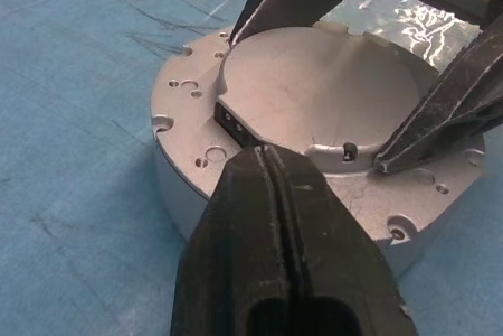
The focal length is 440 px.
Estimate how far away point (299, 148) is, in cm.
10.4
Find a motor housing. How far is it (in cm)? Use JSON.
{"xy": [191, 137], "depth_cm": 11.4}
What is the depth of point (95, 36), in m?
0.200
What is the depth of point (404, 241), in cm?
9.6
